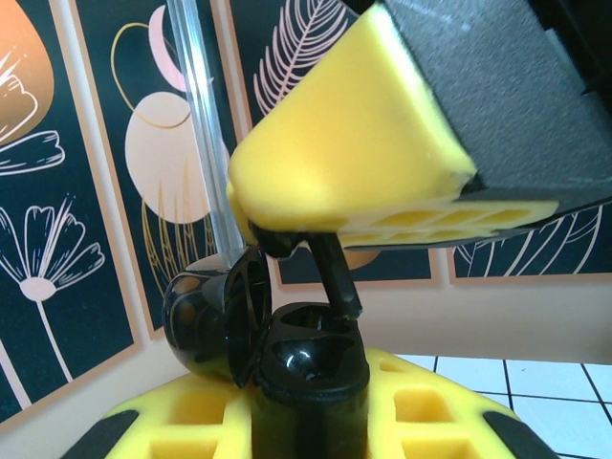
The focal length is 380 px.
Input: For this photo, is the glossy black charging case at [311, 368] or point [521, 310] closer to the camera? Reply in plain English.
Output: Of the glossy black charging case at [311, 368] and point [521, 310], the camera is closer to the glossy black charging case at [311, 368].
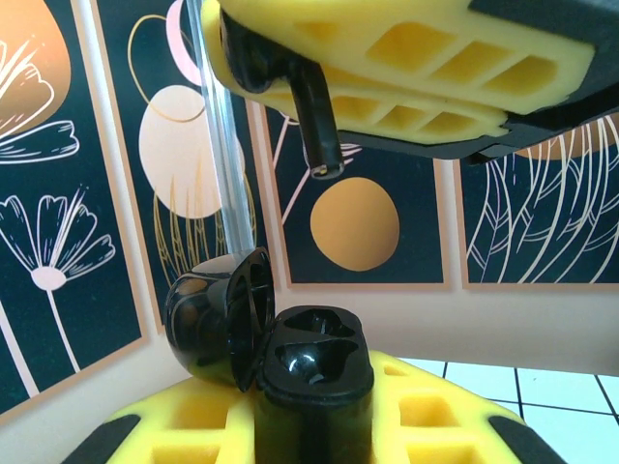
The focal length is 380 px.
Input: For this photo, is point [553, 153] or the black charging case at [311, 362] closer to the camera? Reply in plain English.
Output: Of point [553, 153] and the black charging case at [311, 362], the camera is closer to the black charging case at [311, 362].
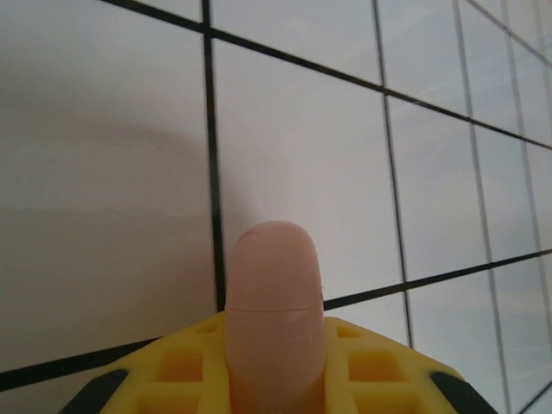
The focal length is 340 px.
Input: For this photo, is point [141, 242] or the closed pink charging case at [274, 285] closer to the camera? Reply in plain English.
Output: Of point [141, 242] and the closed pink charging case at [274, 285], the camera is closer to the closed pink charging case at [274, 285].
